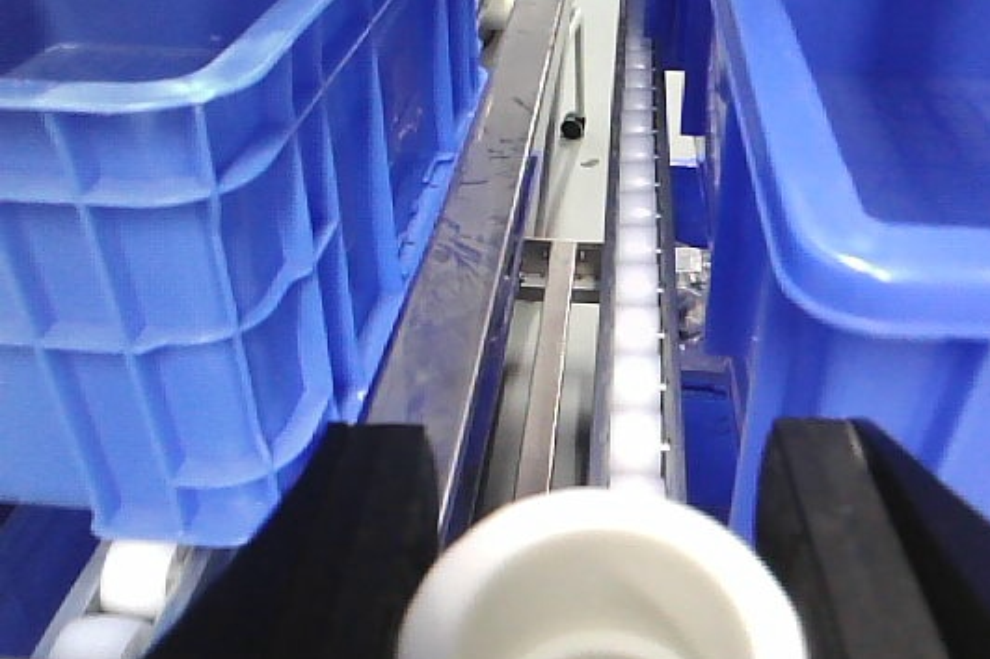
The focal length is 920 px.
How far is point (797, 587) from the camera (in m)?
0.090
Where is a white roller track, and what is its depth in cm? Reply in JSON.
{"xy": [637, 287], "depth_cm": 46.0}
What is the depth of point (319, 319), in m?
0.302
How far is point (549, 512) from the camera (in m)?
0.095
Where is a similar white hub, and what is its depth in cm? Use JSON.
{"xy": [605, 611], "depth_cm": 9.5}
